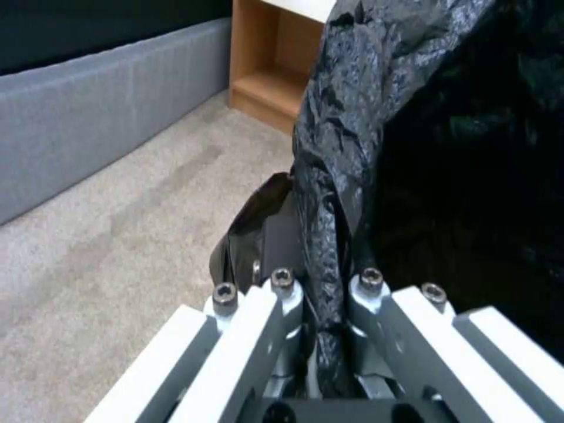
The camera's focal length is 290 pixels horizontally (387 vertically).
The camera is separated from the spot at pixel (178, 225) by 61.1 cm.
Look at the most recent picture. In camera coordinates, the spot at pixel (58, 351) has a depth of 41.2 cm.
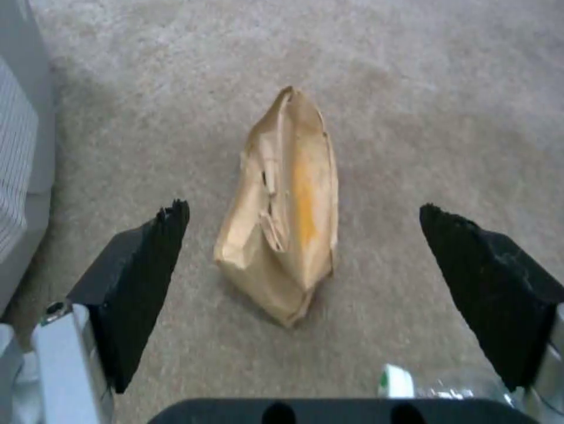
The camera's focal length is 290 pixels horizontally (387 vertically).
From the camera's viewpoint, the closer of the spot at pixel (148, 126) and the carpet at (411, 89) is the spot at pixel (148, 126).
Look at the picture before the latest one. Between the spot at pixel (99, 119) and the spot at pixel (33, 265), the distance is 27.3 cm.
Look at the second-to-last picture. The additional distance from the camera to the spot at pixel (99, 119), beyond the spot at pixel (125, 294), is 15.6 cm.
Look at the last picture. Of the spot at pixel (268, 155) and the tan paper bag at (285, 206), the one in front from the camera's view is the tan paper bag at (285, 206).
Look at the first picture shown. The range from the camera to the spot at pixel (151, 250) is 55.5 cm.
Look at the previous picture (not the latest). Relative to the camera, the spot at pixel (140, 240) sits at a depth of 56.7 cm.
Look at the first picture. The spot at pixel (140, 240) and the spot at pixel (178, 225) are 7.7 cm apart.
